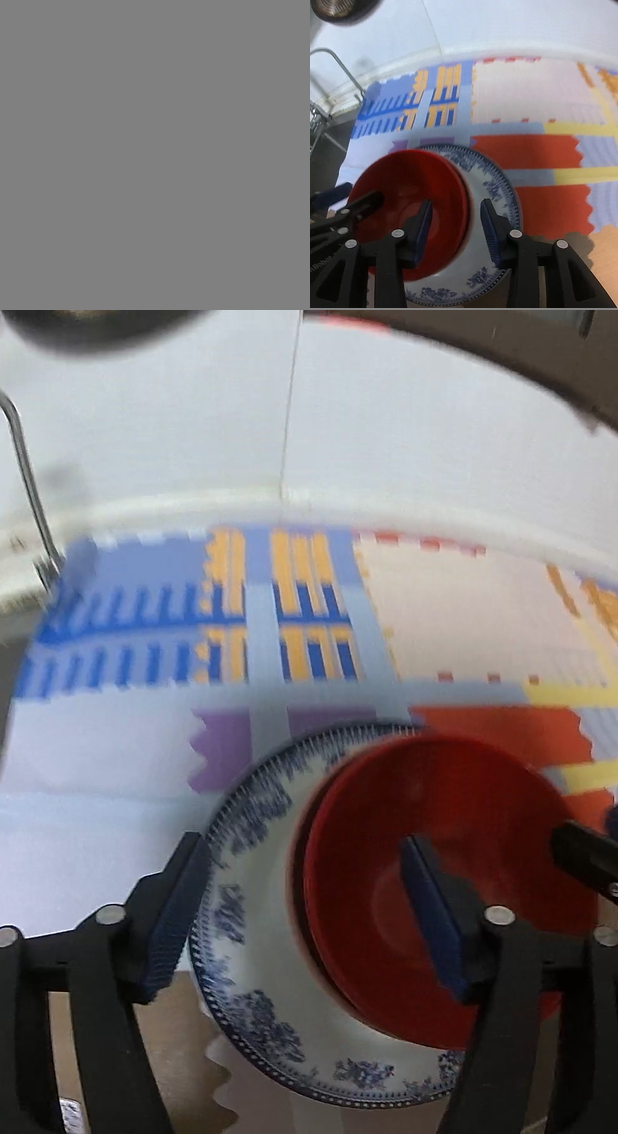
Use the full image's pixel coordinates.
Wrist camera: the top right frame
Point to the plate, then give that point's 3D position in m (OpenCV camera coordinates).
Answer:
[478,250], at (0.017, 0.106, 0.156)

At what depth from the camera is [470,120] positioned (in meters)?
0.274

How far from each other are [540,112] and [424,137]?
0.209 meters

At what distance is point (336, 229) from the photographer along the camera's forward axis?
77 mm

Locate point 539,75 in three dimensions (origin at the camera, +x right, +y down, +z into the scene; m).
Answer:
(0.167, -0.173, 0.299)

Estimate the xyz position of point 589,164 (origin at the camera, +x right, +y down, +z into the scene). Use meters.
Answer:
(0.192, 0.014, 0.193)

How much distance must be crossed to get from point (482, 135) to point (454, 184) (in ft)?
0.445

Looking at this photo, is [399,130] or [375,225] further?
[399,130]

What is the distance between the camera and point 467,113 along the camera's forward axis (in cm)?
28.3

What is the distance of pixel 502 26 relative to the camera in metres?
0.282

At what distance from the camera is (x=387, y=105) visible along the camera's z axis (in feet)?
1.155

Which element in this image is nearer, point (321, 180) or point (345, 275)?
point (345, 275)

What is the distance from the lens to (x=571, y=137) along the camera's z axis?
22.1cm

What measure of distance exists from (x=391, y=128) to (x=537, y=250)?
32.1cm

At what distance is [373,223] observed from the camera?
0.143 meters

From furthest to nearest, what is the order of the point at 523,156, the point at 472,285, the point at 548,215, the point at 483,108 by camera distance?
the point at 483,108 > the point at 523,156 > the point at 548,215 > the point at 472,285

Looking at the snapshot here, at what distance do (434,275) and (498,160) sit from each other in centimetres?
17.4

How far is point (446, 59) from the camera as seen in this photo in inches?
14.21
